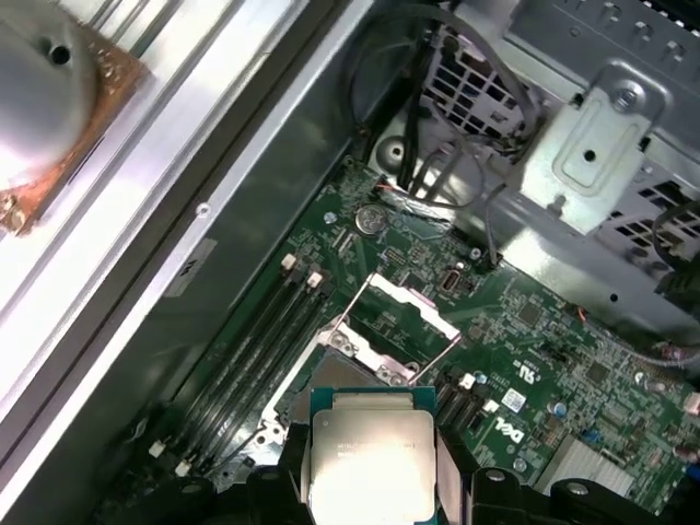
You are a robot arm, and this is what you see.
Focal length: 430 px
### I'm wondering how far the spot at (315, 247) is from the spot at (397, 55).
(A) 7 cm
(B) 13 cm
(C) 4 cm
(D) 23 cm
(B)

### distance from the spot at (485, 302) to the spot at (486, 190)?
(A) 8 cm
(B) 16 cm
(A)

### Guess how far the spot at (397, 55) is from the lens.
(A) 48 cm
(B) 14 cm
(C) 87 cm
(D) 26 cm
(D)

### Tell me how far into the scene the spot at (485, 302) sits, measured from the camera.
(A) 29 cm
(B) 44 cm
(A)

